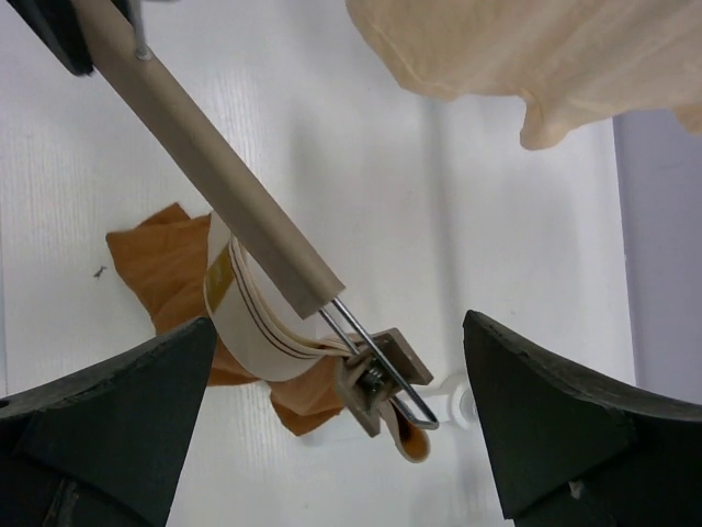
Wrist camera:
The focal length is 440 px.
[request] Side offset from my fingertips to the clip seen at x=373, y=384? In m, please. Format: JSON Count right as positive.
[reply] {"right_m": 0.013}
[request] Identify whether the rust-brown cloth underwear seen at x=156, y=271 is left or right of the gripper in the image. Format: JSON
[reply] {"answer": "left"}
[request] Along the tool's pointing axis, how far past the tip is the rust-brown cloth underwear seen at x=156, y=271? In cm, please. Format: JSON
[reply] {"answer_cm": 15.4}
